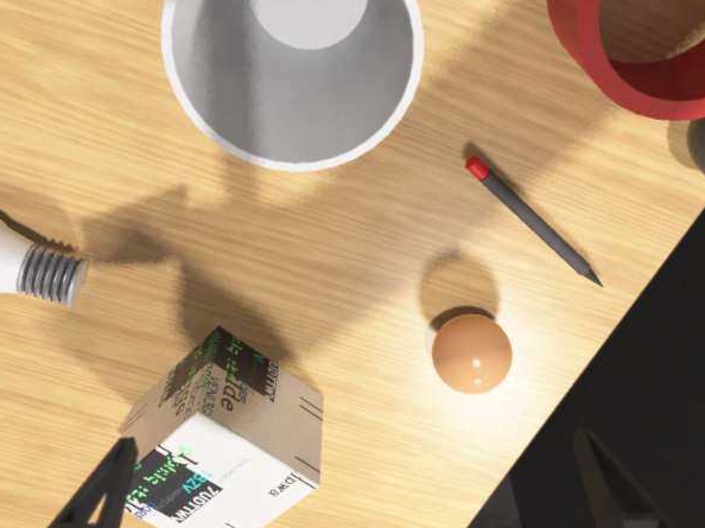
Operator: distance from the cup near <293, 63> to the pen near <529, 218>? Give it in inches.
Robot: 5.5
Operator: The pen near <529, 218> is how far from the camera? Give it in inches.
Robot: 13.8
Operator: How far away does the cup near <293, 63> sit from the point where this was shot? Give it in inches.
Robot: 11.7
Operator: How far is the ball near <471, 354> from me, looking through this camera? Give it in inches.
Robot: 14.1
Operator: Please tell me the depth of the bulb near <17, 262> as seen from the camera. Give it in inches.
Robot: 13.3
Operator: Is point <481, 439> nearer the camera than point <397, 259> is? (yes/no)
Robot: no
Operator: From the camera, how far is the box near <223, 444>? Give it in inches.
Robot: 13.9
